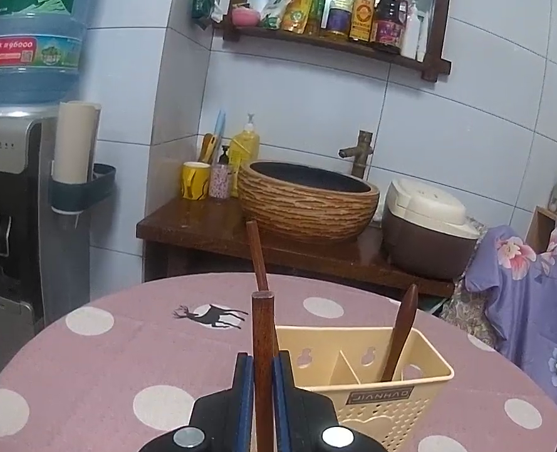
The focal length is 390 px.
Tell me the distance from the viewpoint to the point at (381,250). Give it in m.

approx. 0.992 metres

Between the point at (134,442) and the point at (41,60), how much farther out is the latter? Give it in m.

approx. 0.340 metres

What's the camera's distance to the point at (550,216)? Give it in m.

approx. 1.148 metres

